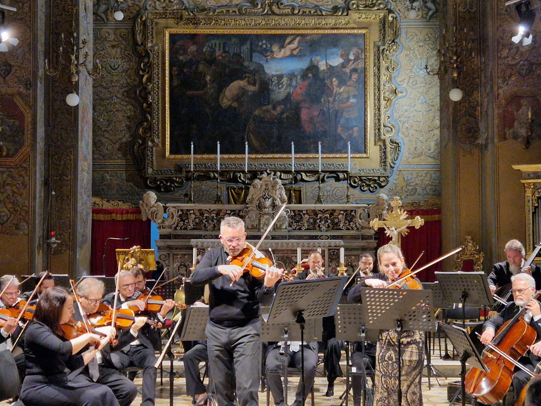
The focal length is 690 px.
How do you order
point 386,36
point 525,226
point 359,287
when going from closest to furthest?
1. point 359,287
2. point 525,226
3. point 386,36

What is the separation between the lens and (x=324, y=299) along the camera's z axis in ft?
17.5

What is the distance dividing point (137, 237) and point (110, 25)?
4.61 m

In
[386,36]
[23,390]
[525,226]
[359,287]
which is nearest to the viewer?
[23,390]

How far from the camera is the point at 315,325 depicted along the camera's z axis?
653 centimetres

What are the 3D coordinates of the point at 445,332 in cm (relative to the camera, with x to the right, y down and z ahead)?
(152, 112, 598)

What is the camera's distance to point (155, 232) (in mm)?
14083

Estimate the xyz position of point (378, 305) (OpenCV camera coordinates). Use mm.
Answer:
(832, 786, 5301)

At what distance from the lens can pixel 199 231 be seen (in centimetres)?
1203

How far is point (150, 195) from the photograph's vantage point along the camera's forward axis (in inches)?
485

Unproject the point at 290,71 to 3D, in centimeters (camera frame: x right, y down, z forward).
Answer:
(43, -278, 1456)

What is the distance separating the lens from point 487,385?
5802 mm

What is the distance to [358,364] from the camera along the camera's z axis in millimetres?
6584

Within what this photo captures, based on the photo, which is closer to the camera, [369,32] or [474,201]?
[474,201]

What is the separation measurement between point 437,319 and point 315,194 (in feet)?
12.7

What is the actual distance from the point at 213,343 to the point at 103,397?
885 mm

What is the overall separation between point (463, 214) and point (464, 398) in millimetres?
6549

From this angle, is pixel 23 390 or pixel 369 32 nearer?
pixel 23 390

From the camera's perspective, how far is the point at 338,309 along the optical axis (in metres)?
6.09

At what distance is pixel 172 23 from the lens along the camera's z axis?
1453 centimetres

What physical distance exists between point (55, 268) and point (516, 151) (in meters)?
7.82

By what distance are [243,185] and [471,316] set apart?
6011 millimetres

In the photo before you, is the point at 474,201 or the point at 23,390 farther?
the point at 474,201
